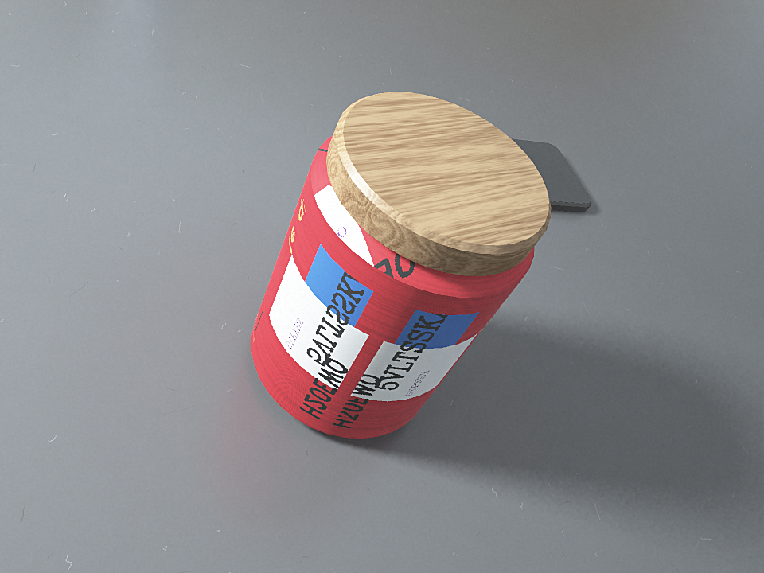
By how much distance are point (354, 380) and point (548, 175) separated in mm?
290

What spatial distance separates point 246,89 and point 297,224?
0.23 meters

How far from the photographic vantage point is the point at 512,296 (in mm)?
397

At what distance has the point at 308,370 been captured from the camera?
0.860 feet

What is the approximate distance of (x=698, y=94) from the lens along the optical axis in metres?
0.72

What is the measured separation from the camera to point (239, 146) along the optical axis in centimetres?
39.6

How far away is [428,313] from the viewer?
224 mm

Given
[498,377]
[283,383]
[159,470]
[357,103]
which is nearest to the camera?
[357,103]

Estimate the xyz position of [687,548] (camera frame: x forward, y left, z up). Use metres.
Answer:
(0.323, -0.149, -0.128)

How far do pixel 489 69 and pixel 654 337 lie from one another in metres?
0.29

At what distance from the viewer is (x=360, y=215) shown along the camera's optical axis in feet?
0.69

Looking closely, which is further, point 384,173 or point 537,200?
point 537,200

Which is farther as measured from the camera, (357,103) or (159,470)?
(159,470)

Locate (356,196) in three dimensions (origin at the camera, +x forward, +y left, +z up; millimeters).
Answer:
(210, 8, 29)

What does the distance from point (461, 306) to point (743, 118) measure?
0.65 m

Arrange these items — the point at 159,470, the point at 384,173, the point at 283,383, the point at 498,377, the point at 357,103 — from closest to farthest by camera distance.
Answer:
the point at 384,173 < the point at 357,103 < the point at 159,470 < the point at 283,383 < the point at 498,377

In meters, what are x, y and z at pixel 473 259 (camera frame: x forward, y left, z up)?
(0.211, -0.029, 0.009)

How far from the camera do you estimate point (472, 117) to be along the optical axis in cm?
25.8

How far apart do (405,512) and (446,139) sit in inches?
6.16

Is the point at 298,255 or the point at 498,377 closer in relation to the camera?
the point at 298,255

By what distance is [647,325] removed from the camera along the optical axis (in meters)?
0.43

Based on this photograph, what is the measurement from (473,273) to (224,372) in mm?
134

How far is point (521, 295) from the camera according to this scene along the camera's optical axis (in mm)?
400
